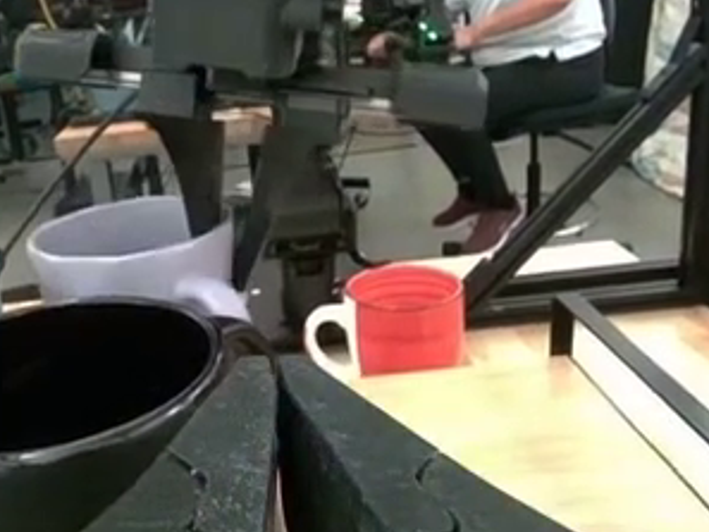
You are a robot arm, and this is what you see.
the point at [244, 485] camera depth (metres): 0.068
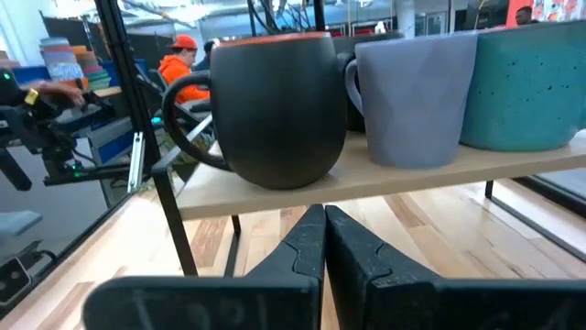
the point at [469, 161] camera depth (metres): 0.253
